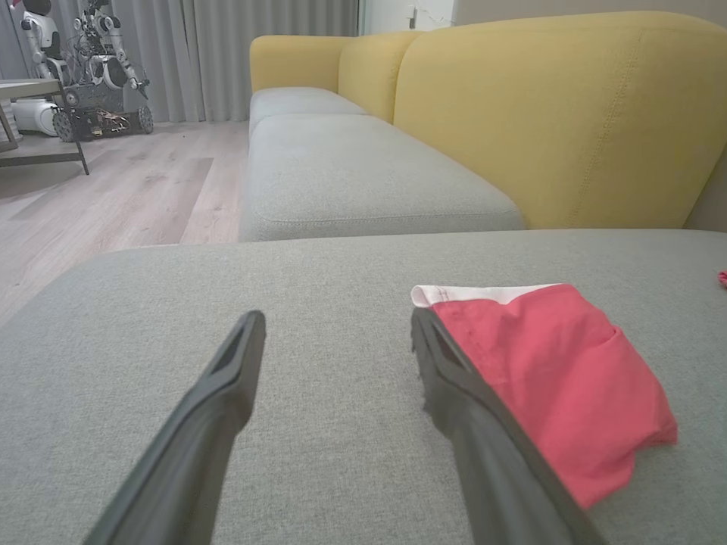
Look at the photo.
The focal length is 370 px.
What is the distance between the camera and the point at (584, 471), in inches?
8.0

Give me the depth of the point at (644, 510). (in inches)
8.5

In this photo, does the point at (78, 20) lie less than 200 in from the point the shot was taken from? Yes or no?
Yes.

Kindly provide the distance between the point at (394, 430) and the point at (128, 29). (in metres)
3.924

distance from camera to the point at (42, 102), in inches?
101.1

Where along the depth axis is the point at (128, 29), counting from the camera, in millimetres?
2908

